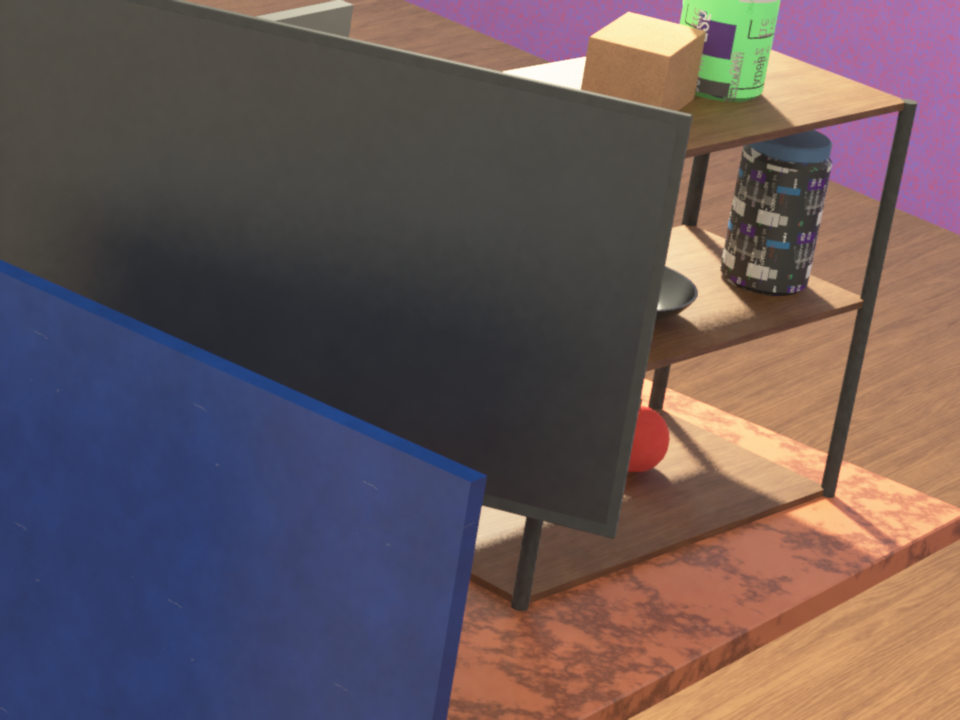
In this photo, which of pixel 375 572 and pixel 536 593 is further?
pixel 536 593

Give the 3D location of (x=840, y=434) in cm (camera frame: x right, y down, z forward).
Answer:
(35.4, 7.3, 309.9)

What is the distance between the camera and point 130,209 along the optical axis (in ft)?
8.803

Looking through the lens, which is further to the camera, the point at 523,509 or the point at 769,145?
the point at 769,145

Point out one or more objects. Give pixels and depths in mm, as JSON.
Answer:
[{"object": "monitor", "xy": [355, 227], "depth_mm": 2633}]

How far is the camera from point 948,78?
6.377 m

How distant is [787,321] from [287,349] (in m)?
0.531

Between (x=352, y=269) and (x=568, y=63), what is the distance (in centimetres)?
39.3

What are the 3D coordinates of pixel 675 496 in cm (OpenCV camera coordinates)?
(18.9, 13.2, 305.2)

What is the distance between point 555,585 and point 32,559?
0.486 metres

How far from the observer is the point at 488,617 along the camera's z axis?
2766mm

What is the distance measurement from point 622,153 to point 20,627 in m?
0.644

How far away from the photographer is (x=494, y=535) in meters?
2.907

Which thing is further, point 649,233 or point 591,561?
point 591,561

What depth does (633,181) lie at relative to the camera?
2555 mm

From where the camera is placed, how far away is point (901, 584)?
479.8 centimetres

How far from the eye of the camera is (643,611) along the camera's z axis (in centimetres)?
282.3

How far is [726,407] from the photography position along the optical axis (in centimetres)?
535.9
